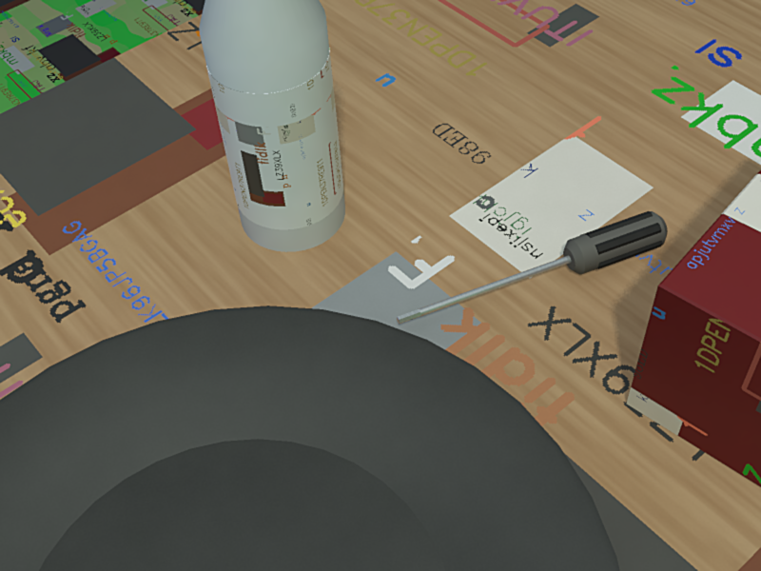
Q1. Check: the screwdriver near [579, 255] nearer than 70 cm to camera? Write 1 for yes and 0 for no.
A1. 1

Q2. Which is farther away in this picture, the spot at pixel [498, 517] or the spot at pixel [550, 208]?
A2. The spot at pixel [550, 208]

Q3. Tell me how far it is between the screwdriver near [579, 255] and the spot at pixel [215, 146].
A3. 19.6 cm

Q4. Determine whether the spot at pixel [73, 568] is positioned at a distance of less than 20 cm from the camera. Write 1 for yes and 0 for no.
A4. 0

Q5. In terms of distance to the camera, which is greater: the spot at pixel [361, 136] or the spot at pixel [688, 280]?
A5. The spot at pixel [361, 136]

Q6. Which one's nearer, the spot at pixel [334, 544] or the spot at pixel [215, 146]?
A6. The spot at pixel [334, 544]

